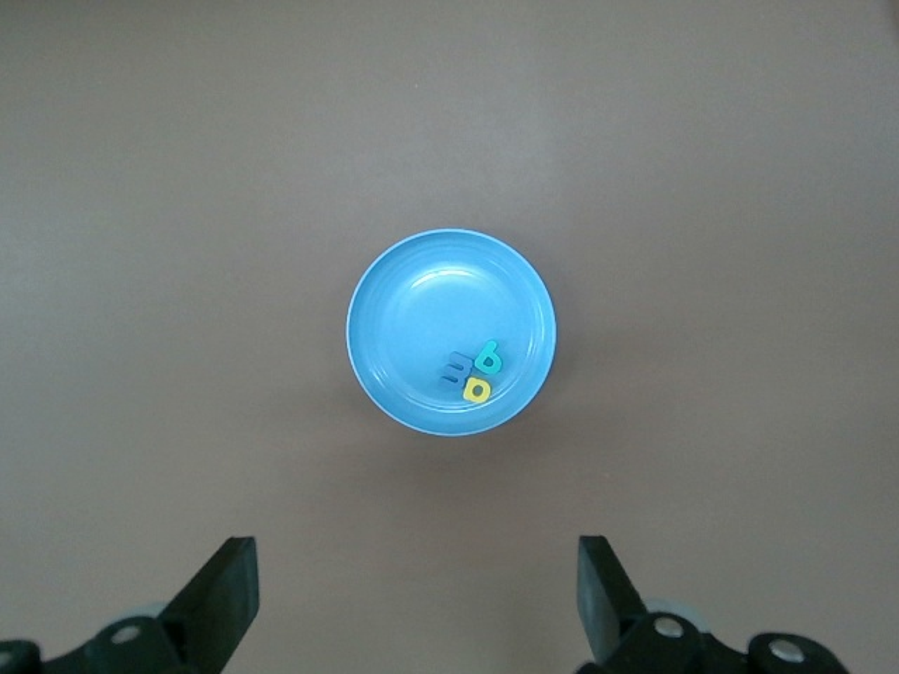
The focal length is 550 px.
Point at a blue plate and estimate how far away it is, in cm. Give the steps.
Location: (447, 295)
Endpoints: (347, 332), (555, 332)
Size in pixels = 555 - 347 = 208 px
Real size ≈ 19.5 cm
Depth = focal length · real size / size in pixels = 550 · 19.5 / 208 = 51.6 cm
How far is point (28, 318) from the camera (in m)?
0.547
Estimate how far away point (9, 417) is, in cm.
56.4
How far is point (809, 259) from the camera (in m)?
0.517
